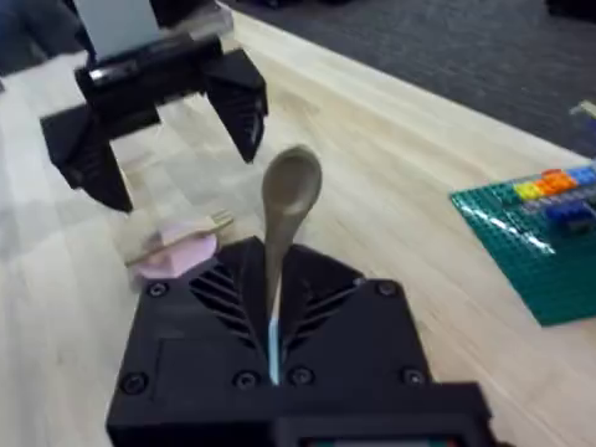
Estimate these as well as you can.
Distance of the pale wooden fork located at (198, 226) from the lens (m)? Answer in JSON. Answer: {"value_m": 0.452}
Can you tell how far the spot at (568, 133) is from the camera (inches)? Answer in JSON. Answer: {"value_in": 79.8}
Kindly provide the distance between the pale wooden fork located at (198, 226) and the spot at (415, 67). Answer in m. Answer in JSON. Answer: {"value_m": 2.577}
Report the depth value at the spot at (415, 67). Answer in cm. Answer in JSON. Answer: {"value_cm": 272.3}
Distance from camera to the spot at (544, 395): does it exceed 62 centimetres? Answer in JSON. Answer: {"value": false}
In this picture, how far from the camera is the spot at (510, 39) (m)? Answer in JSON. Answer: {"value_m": 2.834}
